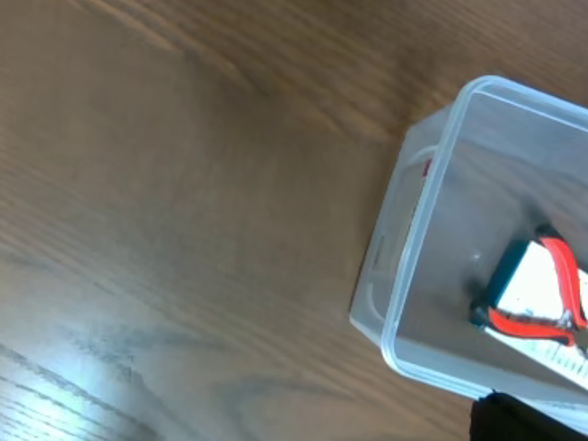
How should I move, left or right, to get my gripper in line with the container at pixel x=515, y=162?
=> right
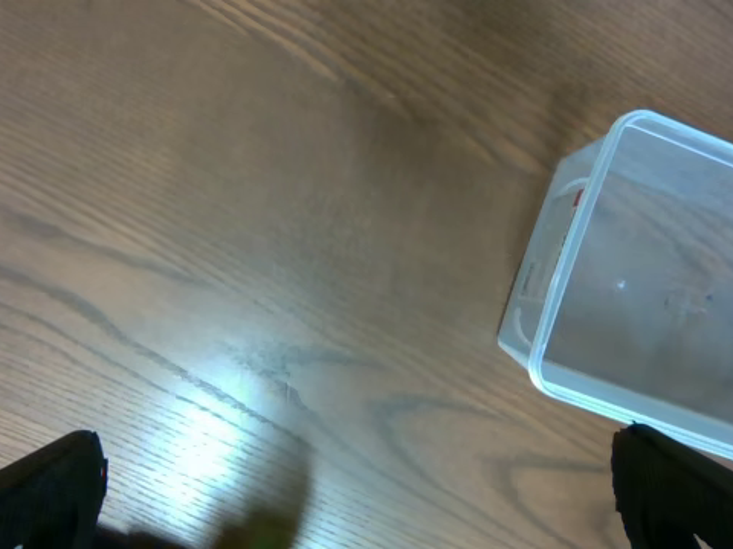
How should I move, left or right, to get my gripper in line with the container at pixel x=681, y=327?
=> right
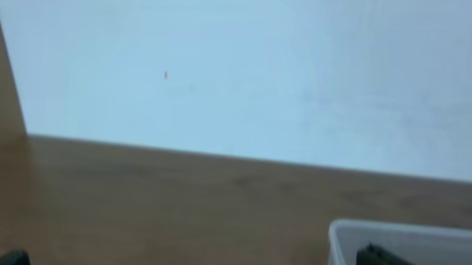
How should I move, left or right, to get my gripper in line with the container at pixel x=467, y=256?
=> right
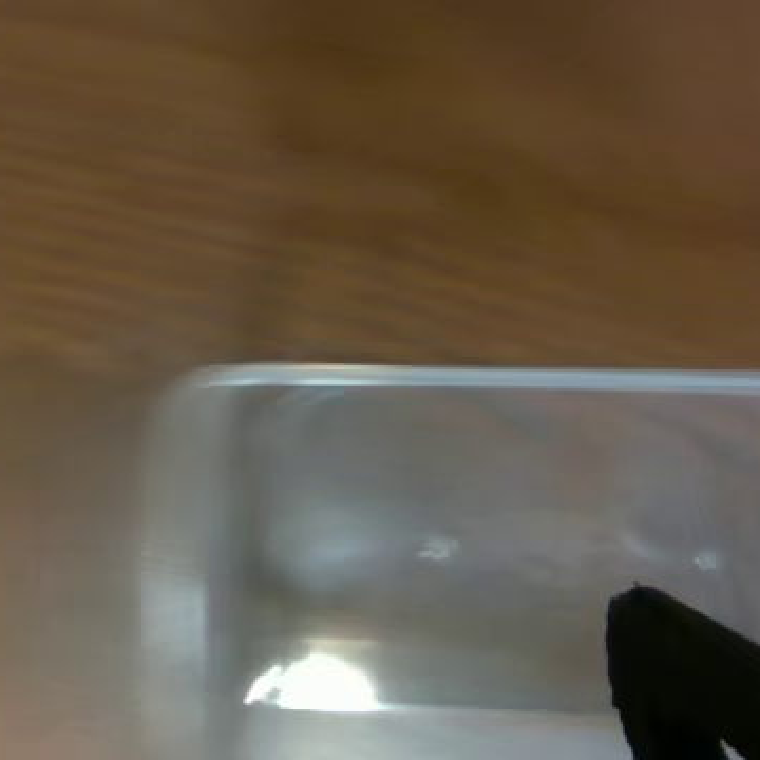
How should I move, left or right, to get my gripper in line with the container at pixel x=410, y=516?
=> right
